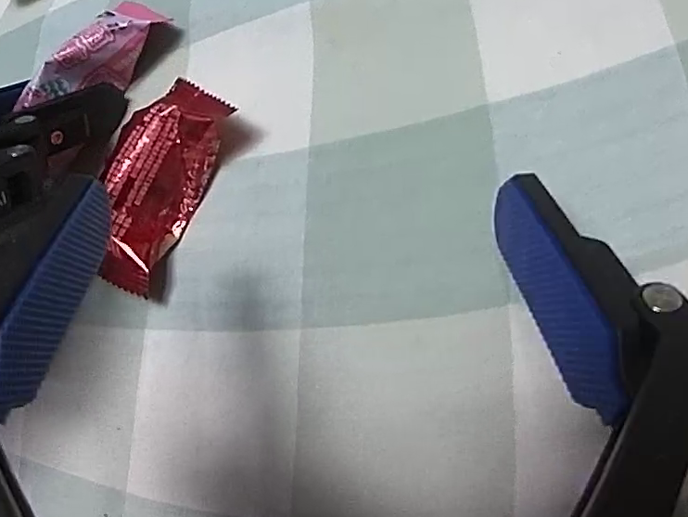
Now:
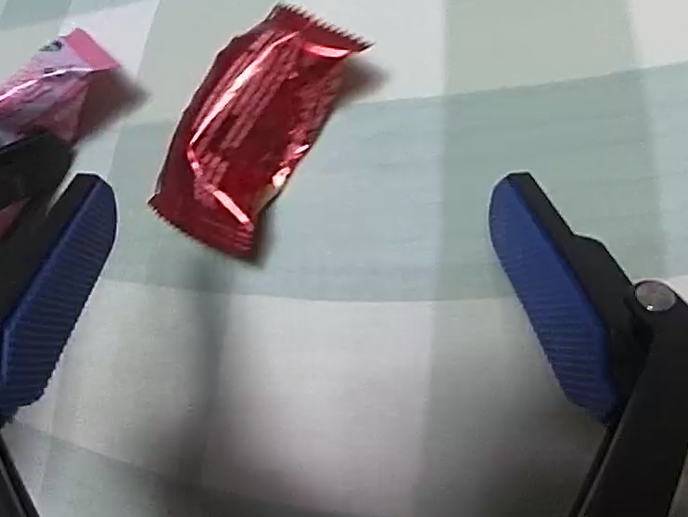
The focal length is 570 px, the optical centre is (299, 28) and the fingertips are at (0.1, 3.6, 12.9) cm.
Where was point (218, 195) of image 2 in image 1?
[122, 245]
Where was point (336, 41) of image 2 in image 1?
[214, 107]
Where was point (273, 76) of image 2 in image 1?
[162, 143]
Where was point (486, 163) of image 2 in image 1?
[351, 206]
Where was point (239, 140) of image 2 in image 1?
[139, 199]
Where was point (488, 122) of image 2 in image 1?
[350, 168]
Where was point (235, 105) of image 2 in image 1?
[132, 170]
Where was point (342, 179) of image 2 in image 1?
[226, 227]
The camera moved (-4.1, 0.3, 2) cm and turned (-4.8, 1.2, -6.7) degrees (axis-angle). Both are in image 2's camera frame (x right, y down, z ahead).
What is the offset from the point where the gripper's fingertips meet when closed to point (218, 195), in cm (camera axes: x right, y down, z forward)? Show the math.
Same point in image 1: (122, 245)
Lens distortion: too large to triangulate
Depth: about 13.6 cm
Right of the camera = (x - centre x) * depth / focal length = (218 - 299) * 13.6 / 570 = -1.9 cm
Down from the camera = (y - centre y) * depth / focal length = (195 - 28) * 13.6 / 570 = 4.0 cm
Offset = (right, down, depth) - fingertips = (-1.9, 4.0, 13.6) - (0.1, 3.6, 12.9) = (-2.0, 0.4, 0.7) cm
Between the fingers? maybe
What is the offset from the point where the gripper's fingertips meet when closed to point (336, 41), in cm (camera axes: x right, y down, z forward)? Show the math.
Same point in image 1: (214, 107)
Lens distortion: small
Without the rotation = (214, 107) rotated by (4.8, -1.2, 6.7) degrees = (197, 48)
Disparity in x = 197 - 336 = -139 px
Pixels from centre = 197 - 299 = -102 px
Depth = (focal length * move right - pixels from centre * move ahead) / disparity = (570 * (-4.1) - (-102) * 2) / (-139) = (-2337 - (-204)) / (-139) = -2133 / (-139) = 15.3 cm
Right of the camera = (x - centre x) * depth / focal length = (336 - 299) * 15.3 / 570 = 1.0 cm
Down from the camera = (y - centre y) * depth / focal length = (41 - 28) * 15.3 / 570 = 0.3 cm
Offset = (right, down, depth) - fingertips = (1.0, 0.3, 15.3) - (0.1, 3.6, 12.9) = (0.9, -3.3, 2.4) cm
Between the fingers? no
